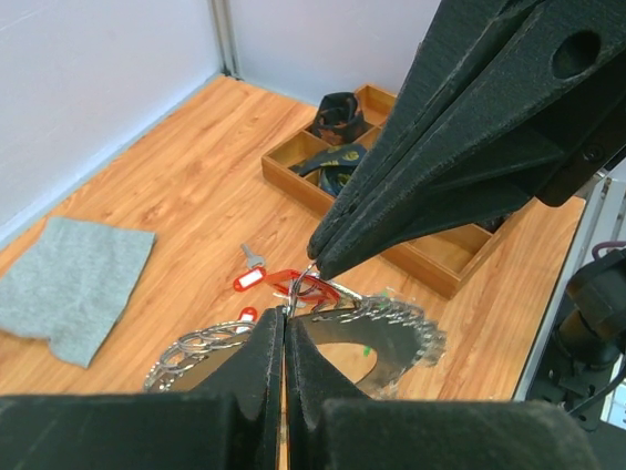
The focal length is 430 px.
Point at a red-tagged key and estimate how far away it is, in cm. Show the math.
Pixel: (255, 276)
Endpoints: (233, 287), (265, 271)
Span in pixels = sqrt((265 - 233)**2 + (287 - 271)**2) = 36 px
Actual span ~ 4.8 cm
Distance from the camera = focal length * actual span / span in pixels = 430 * 4.8 / 36 = 57.3 cm
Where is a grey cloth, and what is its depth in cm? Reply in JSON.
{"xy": [63, 294], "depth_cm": 57.0}
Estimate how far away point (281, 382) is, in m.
0.092
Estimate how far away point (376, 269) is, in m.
0.591
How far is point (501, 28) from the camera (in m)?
0.100
